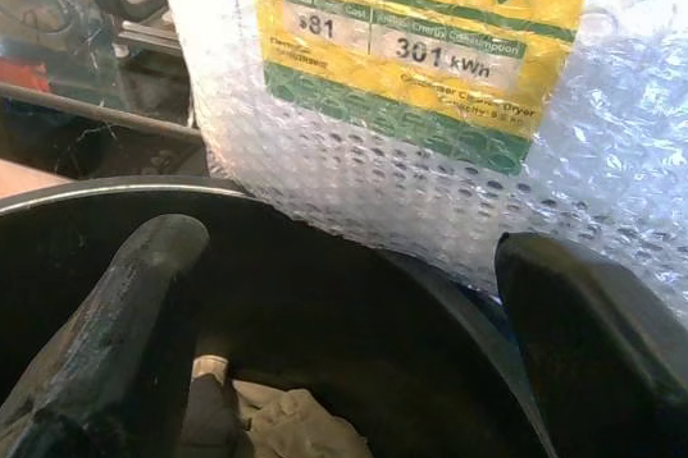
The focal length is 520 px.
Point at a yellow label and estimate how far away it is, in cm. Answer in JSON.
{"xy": [419, 3], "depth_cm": 12.8}
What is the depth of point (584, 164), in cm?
13.7
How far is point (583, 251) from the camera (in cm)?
8.5
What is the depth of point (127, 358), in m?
0.060
